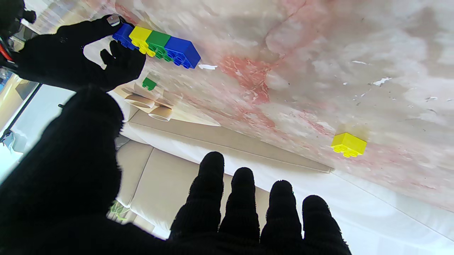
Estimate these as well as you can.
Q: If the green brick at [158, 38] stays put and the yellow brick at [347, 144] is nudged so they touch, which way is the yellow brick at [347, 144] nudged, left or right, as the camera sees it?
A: left
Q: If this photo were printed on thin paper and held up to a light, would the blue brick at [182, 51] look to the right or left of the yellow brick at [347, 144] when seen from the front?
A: left
